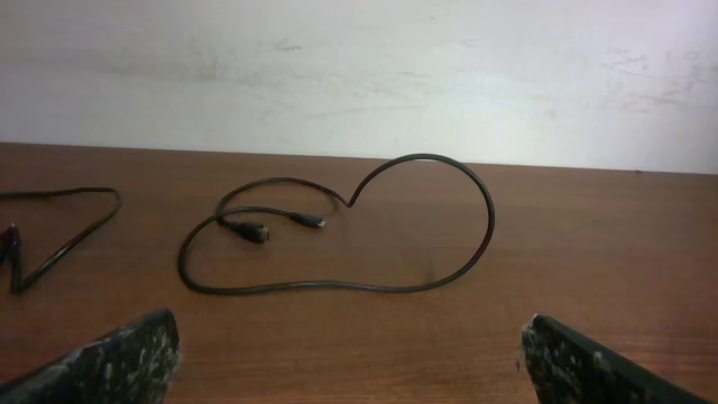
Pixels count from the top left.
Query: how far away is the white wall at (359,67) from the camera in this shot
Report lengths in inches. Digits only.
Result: 22.3
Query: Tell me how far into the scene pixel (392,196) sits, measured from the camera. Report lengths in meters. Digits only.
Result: 0.525
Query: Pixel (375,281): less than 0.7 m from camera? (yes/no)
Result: yes
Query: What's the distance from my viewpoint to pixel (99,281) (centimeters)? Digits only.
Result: 33.7
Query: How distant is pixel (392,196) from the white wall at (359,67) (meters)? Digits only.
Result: 0.210
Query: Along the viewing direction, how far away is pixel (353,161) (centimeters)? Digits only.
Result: 62.1
